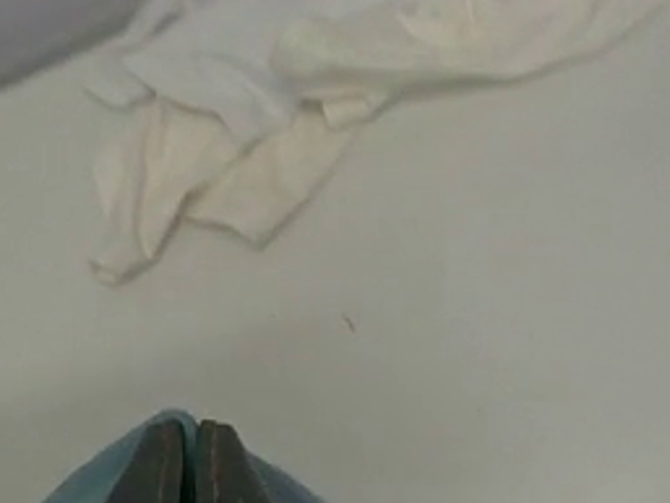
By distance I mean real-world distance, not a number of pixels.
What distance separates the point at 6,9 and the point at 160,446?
701 millimetres

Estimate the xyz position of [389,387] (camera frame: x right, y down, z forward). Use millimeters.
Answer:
(31, 82, 617)

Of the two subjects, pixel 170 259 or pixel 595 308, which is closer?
pixel 595 308

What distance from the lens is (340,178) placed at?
681 mm

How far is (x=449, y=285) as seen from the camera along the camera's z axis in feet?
2.08

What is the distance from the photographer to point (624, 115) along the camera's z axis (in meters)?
0.65

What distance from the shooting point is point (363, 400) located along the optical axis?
0.62 meters

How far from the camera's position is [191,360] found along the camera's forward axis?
659 mm

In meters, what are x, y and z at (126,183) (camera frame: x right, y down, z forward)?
(-0.147, -0.047, 0.709)

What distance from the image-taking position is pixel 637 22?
665mm

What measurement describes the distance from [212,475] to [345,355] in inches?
20.31

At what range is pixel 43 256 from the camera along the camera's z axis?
72.1 cm

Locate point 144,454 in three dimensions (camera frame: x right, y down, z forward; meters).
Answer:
(-0.024, 0.026, 0.127)

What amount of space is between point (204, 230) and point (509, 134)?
0.679 feet

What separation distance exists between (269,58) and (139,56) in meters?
0.13

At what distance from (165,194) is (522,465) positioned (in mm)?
295

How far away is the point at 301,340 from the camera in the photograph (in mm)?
645

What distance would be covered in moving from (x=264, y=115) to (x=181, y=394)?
7.70 inches

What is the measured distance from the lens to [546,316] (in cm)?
61.0
